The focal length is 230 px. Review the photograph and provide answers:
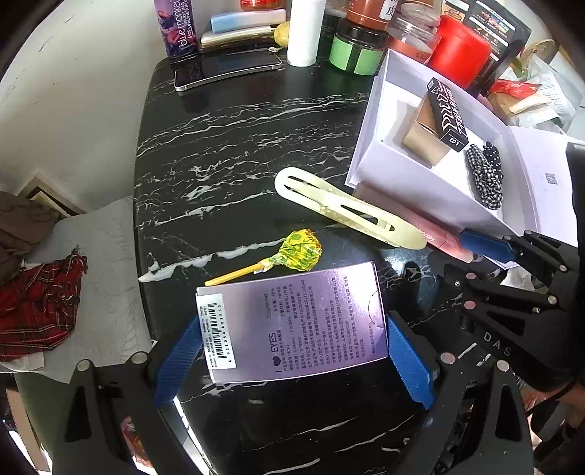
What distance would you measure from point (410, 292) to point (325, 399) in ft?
0.347

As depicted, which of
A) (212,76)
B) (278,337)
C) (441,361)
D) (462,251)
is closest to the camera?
(441,361)

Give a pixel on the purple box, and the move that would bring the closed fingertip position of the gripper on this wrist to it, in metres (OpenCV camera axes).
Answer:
[292, 322], offset (0.001, 0.000, -0.031)

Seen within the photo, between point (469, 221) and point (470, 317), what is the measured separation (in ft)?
0.339

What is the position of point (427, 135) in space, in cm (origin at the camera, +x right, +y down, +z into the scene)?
(12.9, -10.6, 16.6)

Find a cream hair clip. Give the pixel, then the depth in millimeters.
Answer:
(347, 208), 163 millimeters

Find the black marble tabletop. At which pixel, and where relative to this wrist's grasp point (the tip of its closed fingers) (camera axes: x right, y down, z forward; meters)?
[227,145], offset (-0.059, -0.127, 0.054)

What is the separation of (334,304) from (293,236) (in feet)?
0.186

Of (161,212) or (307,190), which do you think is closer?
(307,190)

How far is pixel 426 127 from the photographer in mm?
162

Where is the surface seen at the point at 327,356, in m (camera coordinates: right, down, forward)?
(0.017, 0.051, 0.096)

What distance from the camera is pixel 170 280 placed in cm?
14.9

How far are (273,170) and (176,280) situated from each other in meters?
0.117

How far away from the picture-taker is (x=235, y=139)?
18.8cm

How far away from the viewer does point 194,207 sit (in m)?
0.166

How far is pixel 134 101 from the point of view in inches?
12.00

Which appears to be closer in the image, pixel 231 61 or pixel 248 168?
pixel 248 168

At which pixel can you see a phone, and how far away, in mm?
(227, 69), 218 mm

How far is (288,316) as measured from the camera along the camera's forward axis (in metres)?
0.100

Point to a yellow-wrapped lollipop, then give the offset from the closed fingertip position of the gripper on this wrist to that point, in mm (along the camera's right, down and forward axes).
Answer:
(296, 251), offset (3, -32, 9)

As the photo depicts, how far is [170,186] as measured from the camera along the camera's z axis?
170mm

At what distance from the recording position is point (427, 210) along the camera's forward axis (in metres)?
0.163
